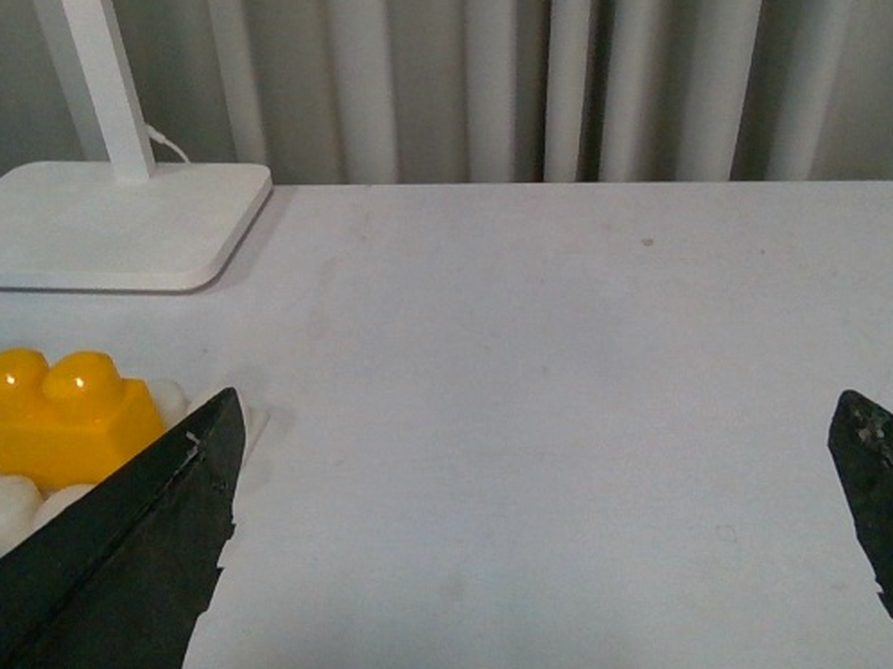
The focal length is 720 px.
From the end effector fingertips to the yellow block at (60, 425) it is 0.233 meters.
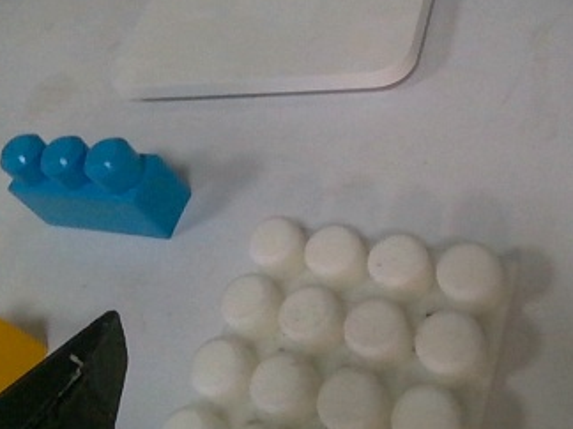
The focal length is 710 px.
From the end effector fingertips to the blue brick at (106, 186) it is 0.282 meters.
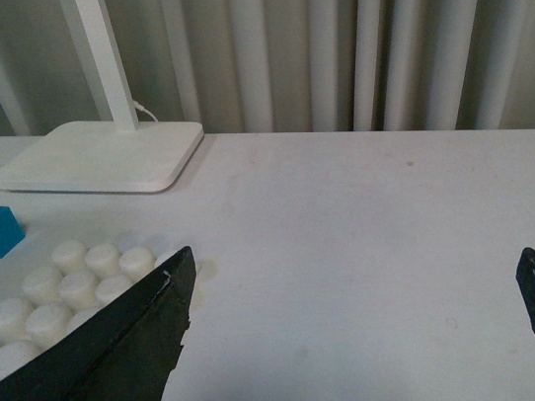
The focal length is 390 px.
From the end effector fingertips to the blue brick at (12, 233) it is 0.395 meters.
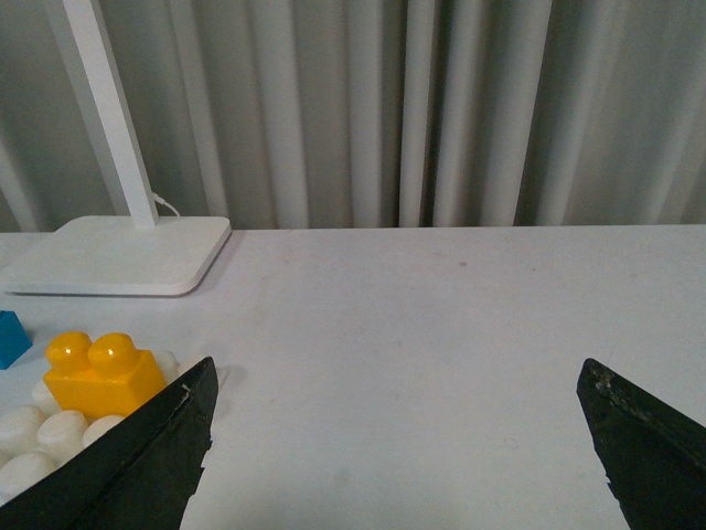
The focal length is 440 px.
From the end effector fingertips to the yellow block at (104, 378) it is 0.230 meters.
